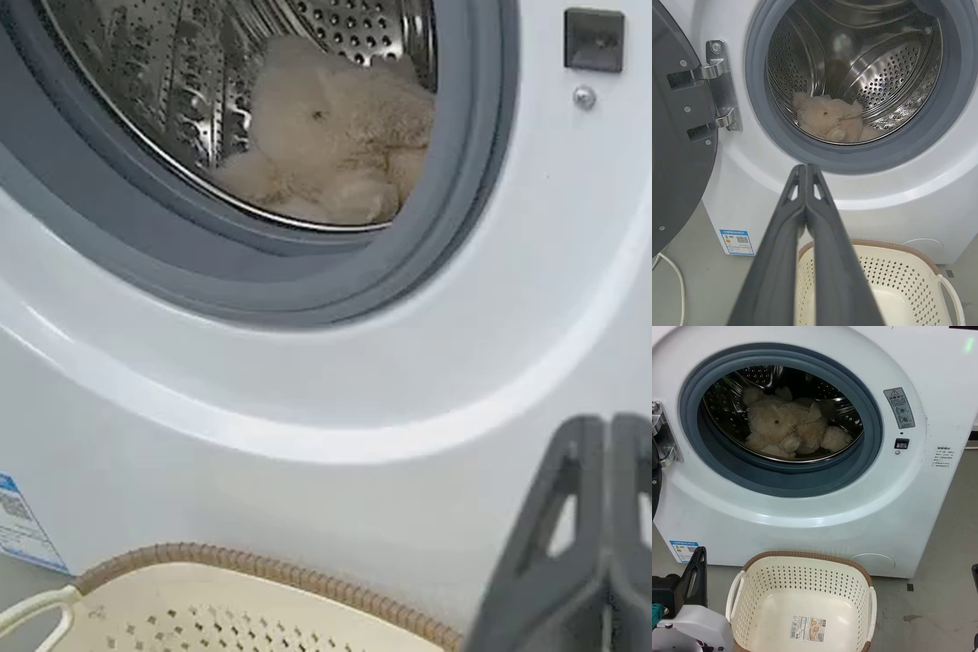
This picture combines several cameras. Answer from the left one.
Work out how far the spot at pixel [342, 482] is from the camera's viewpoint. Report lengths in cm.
Approximately 52.9 centimeters
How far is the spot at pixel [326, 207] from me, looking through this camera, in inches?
Approximately 25.6 inches
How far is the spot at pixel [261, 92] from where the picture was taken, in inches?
Approximately 28.0 inches
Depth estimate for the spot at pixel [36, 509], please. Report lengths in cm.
Approximately 74.2 centimeters
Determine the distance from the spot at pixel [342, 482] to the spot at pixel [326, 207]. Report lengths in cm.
Approximately 21.2 centimeters
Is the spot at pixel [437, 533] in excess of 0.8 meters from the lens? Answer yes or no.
No
